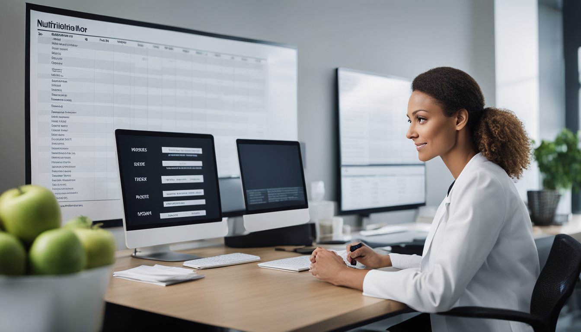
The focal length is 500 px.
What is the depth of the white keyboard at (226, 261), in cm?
184.9
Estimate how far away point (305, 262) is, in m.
1.780
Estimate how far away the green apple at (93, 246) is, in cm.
78.6
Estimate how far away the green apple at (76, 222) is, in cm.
87.3
